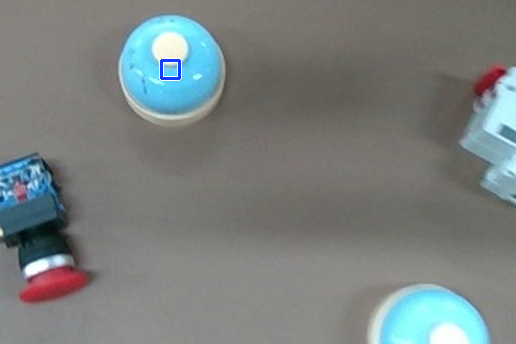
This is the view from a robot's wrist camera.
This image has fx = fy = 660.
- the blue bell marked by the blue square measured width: 6.2 cm
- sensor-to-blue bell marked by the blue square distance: 37.2 cm
